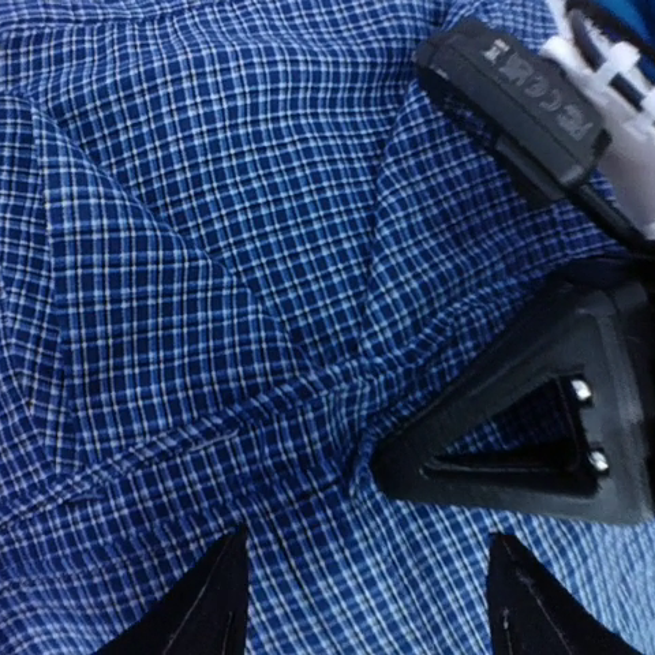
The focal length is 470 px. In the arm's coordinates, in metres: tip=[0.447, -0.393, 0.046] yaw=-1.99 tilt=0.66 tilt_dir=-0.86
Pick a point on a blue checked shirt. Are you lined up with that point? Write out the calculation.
Blue checked shirt: pixel (223, 249)
Where the gripper would land if it went straight down: (331, 518)
Offset right in the image ≈ -0.031 m
Offset up in the image ≈ 0.078 m
Image right, in the arm's axes = (cos(yaw), sin(yaw)) = (cos(-1.99), sin(-1.99)) = (-0.407, -0.913)
Image up, in the arm's axes = (-sin(yaw), cos(yaw)) = (0.913, -0.407)
Move = offset right × image right + offset up × image up = -0.031 × (-0.407, -0.913) + 0.078 × (0.913, -0.407) = (0.084, -0.003) m
Target = tip + move = (0.447, -0.393) + (0.084, -0.003) = (0.531, -0.396) m
Distance to move = √(0.084² + (-0.003)²) = 0.084 m
Lined up (within 0.02 m)? 0.084 ≥ 0.02, so no
